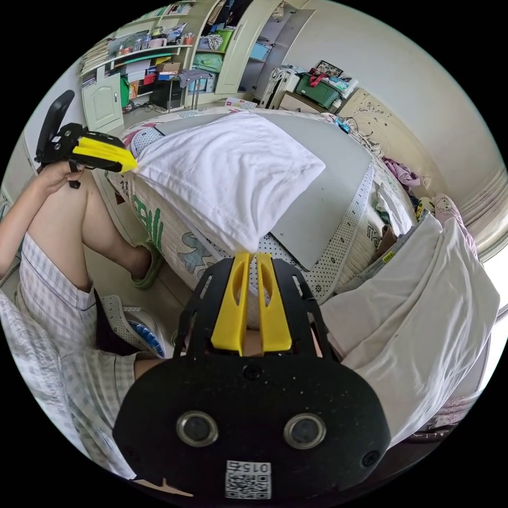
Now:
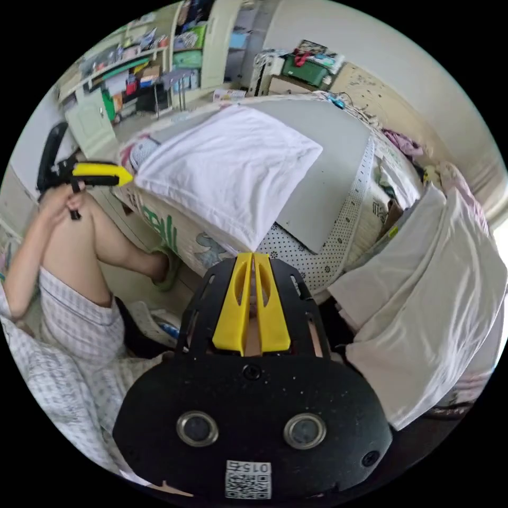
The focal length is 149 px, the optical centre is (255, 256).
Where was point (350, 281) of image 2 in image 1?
[340, 303]
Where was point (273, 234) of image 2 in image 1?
[265, 244]
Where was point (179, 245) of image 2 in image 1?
[164, 243]
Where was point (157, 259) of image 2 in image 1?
[140, 254]
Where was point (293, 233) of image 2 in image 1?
[287, 246]
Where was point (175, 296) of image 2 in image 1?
[153, 295]
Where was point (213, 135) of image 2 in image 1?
[220, 133]
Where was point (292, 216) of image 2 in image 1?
[287, 228]
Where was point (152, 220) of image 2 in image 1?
[140, 211]
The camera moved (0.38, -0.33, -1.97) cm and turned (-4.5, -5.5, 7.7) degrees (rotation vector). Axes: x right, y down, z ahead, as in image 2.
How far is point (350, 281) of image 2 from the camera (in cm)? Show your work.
Match in image 1: (340, 303)
Lens distortion: too large to triangulate
Depth ≈ 20.5 cm
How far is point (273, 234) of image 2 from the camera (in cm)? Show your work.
Match in image 1: (265, 244)
Lens distortion: small
Without the rotation = (265, 244) rotated by (4.5, 5.5, -7.7) degrees = (277, 230)
Shift in x = 277 - 273 = 4 px, too small to triangulate
Depth ≈ 23.0 cm
